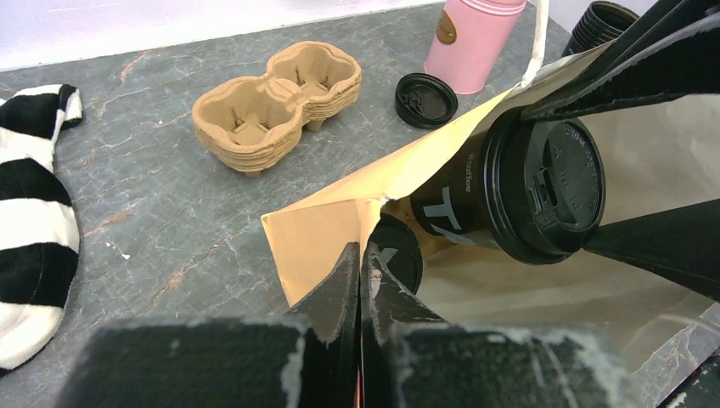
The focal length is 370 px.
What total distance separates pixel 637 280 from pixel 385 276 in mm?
185

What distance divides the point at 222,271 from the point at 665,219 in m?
0.358

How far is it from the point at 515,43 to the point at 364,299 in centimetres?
75.8

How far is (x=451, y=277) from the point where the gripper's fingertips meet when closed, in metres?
0.197

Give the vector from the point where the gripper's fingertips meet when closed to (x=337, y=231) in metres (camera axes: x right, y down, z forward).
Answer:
(-0.010, -0.007, 0.011)

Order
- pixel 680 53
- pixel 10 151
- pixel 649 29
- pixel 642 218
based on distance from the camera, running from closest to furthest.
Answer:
pixel 680 53, pixel 649 29, pixel 642 218, pixel 10 151

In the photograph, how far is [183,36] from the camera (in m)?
0.561

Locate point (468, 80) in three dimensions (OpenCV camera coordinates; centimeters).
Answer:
(16.0, -19.5, 57.2)

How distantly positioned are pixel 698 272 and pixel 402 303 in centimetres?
13.7

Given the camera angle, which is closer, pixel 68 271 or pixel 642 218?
pixel 642 218

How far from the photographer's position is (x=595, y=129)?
244mm

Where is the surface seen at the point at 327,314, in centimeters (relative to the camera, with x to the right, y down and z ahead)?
(-0.8, 2.4, 8.0)

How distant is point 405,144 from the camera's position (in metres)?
0.513

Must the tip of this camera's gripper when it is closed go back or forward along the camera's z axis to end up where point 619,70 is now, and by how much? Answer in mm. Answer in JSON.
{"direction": "back", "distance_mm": 25}

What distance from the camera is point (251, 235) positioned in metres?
0.401

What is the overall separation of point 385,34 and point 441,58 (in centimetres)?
14.4

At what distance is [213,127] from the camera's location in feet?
1.250

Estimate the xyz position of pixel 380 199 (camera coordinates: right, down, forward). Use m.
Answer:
(0.005, -0.002, 0.131)

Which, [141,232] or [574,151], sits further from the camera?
[141,232]

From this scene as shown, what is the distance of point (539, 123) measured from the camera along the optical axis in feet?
0.593

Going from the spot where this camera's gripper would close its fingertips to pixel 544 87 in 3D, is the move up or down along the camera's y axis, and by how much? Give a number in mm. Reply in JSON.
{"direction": "up", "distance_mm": 78}

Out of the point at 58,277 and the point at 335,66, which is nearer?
the point at 58,277

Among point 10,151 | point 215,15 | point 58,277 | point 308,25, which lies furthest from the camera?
point 308,25

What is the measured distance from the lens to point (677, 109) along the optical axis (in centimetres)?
20.7

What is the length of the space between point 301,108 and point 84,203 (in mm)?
255

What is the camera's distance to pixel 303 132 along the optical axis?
49.5 cm

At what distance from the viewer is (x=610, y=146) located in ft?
0.780
